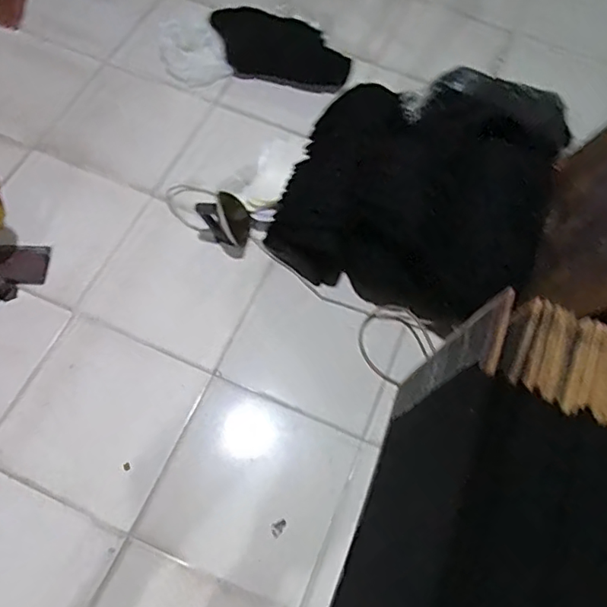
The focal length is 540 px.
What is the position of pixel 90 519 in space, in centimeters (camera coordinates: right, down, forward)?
(-48.1, 48.7, 121.3)

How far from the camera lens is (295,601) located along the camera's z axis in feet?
3.754

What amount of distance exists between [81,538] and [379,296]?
3.064 feet

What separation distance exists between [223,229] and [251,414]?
502mm

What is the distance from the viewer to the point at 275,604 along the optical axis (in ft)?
3.755

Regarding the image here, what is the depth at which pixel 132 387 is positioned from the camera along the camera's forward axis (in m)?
1.357

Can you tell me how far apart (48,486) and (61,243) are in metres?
0.645

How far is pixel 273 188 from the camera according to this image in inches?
63.85

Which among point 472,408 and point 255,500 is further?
point 255,500

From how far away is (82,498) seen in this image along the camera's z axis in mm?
1228

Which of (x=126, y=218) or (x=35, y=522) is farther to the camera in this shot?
(x=126, y=218)

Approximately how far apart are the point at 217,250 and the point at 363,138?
1.628 ft

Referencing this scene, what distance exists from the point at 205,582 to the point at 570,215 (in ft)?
3.997

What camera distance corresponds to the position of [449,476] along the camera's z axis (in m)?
1.043

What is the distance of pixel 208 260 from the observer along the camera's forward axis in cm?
149.2

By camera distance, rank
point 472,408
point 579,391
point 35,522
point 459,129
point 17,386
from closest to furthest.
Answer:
point 579,391 → point 472,408 → point 35,522 → point 17,386 → point 459,129

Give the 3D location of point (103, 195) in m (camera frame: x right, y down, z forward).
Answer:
(-0.589, -0.319, 1.583)

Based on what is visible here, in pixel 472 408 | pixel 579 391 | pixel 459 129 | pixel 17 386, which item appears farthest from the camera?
pixel 459 129

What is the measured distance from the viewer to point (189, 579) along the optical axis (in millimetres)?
1170

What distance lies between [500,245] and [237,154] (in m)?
0.809

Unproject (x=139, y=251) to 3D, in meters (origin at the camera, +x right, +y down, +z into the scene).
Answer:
(-0.457, -0.145, 1.500)

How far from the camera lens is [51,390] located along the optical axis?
1349 mm

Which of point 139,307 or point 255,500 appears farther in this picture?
point 139,307
